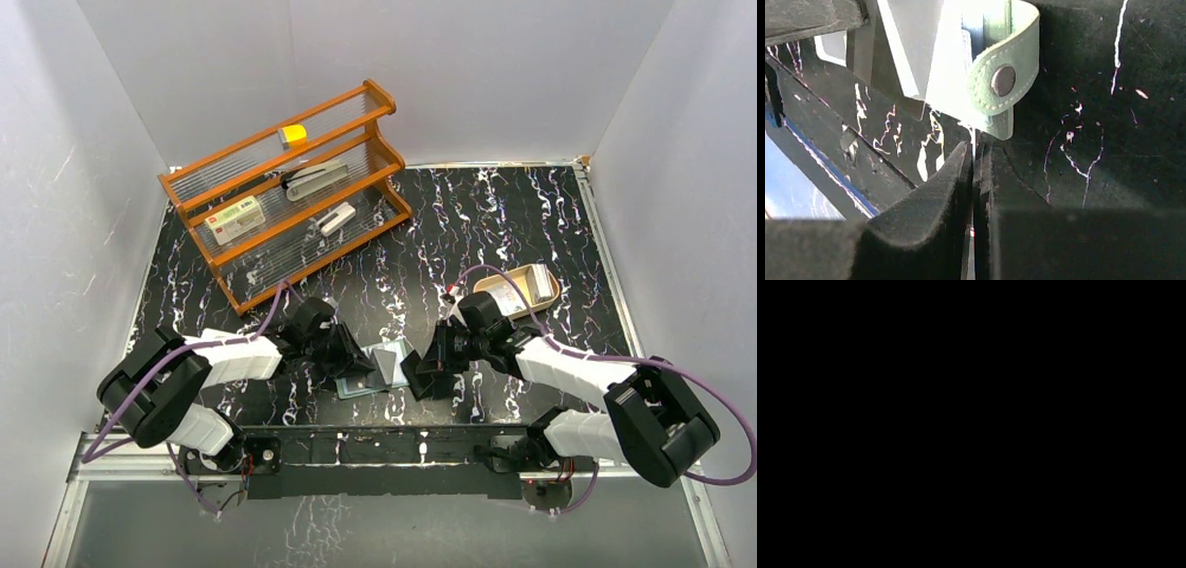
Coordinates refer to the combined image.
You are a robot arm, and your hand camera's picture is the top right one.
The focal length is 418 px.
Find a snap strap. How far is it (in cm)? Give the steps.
Pixel: (1009, 75)
Edges: (980, 110), (1039, 13)
Apparent size = sqrt((1039 - 980)**2 + (110 - 13)**2) = 114 px
Physical size ~ 3.8 cm
Distance from the camera = focal length * physical size / apparent size = 418 * 3.8 / 114 = 13.9 cm
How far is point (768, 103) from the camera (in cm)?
39.8
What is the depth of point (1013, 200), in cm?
8.8
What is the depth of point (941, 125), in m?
0.216
